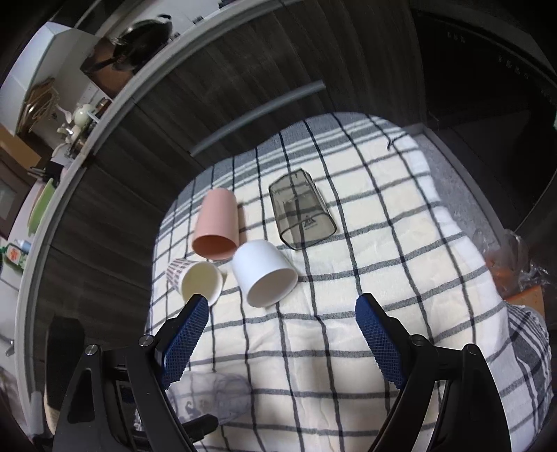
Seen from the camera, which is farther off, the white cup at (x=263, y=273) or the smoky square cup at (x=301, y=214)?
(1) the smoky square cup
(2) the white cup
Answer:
1
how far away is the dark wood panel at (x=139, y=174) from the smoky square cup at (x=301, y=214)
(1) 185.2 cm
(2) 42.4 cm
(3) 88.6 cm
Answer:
3
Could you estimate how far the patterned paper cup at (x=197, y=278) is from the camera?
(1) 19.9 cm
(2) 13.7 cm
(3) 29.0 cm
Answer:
3
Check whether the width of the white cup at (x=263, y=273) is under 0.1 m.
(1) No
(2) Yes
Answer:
2
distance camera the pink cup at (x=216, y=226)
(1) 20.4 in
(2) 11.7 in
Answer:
2
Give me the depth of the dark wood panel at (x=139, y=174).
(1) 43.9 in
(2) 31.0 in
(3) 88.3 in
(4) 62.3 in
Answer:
2
